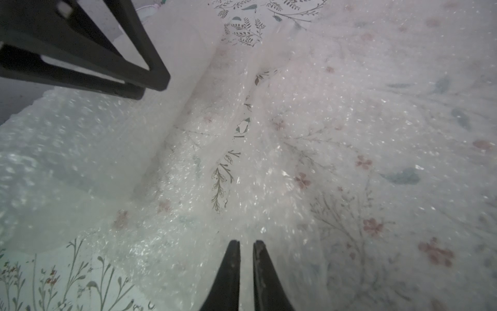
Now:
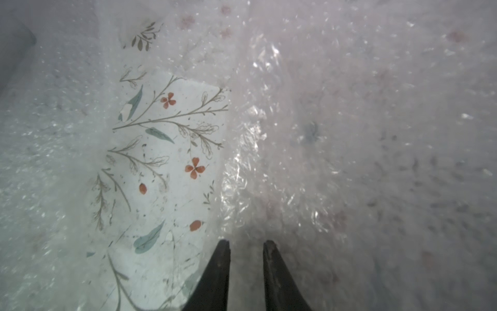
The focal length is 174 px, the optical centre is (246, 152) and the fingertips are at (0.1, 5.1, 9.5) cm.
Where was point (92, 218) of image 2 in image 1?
[210, 200]
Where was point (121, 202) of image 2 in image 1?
[235, 192]
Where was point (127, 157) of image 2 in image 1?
[240, 159]
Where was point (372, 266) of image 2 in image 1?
out of view
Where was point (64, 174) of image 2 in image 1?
[196, 161]
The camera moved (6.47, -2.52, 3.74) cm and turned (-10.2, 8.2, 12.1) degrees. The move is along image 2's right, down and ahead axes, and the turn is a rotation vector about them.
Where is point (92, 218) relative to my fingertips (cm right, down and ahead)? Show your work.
In image 1: (210, 200)
Lens distortion: small
Without the rotation = (210, 200) rotated by (10.2, -8.2, -12.1) degrees = (193, 178)
Shift in x = 193 - 92 = 101 px
Pixels from centre = 193 - 246 = -53 px
Depth = (focal length * move right - pixels from centre * move ahead) / shift = (174 * 6.47 - (-53) * 3.74) / 101 = (1125.78 - (-198.22)) / 101 = 1324 / 101 = 13.1 cm
Right of the camera ≈ -11.6 cm
Down from the camera ≈ 4.7 cm
From the fingertips = (right, down, depth) - fingertips = (-11.6, 4.7, 13.1) - (0.1, 5.1, 9.5) = (-11.7, -0.4, 3.6) cm
Between the fingers? no
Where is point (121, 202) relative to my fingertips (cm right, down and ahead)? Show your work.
In image 1: (235, 192)
Lens distortion: small
Without the rotation = (235, 192) rotated by (10.2, -8.2, -12.1) degrees = (216, 165)
Shift in x = 216 - 121 = 95 px
Pixels from centre = 216 - 246 = -30 px
Depth = (focal length * move right - pixels from centre * move ahead) / shift = (174 * 6.47 - (-30) * 3.74) / 95 = (1125.78 - (-112.2)) / 95 = 1237.98 / 95 = 13.0 cm
Right of the camera ≈ -9.4 cm
Down from the camera ≈ 3.5 cm
From the fingertips = (right, down, depth) - fingertips = (-9.4, 3.5, 13.0) - (0.1, 5.1, 9.5) = (-9.5, -1.6, 3.5) cm
Between the fingers? no
